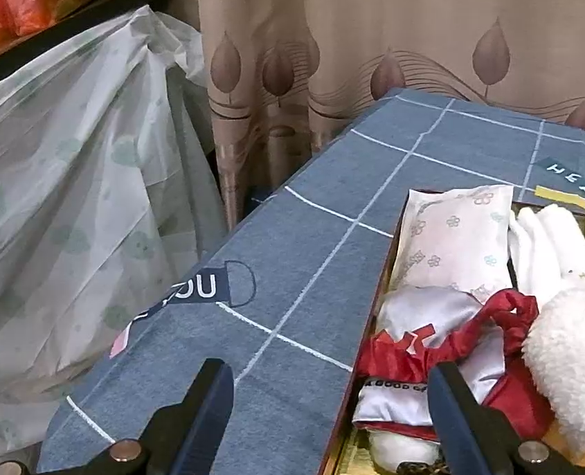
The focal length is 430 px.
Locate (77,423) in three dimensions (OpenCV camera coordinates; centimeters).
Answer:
(-14.6, 12.1, 23.8)

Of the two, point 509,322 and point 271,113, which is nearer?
point 509,322

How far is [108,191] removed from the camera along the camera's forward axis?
636mm

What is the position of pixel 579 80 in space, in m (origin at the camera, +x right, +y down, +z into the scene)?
(0.344, -0.197, 0.407)

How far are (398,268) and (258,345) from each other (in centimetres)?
10.6

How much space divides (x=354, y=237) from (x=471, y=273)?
0.126 metres

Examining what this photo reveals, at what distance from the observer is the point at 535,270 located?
0.214m

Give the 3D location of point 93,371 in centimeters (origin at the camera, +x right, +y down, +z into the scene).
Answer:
(-14.5, 9.4, 27.2)

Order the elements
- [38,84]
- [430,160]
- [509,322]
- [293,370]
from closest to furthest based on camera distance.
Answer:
1. [509,322]
2. [293,370]
3. [430,160]
4. [38,84]

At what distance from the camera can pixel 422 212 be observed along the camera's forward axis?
0.287 metres

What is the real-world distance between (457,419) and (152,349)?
242 millimetres

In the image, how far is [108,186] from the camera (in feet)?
2.083

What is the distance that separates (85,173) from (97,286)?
0.184 m

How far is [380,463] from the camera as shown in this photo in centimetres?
18.7

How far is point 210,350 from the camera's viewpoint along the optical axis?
0.911 ft

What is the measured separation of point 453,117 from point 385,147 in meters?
0.121

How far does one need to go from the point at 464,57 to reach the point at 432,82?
62 mm

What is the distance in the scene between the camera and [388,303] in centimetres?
24.1

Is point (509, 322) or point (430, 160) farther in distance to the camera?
point (430, 160)

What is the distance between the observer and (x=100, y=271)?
64.9cm

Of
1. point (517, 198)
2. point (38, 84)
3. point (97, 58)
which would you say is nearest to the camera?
point (517, 198)

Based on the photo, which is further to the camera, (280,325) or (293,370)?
(280,325)

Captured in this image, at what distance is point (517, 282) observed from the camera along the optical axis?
8.72 inches
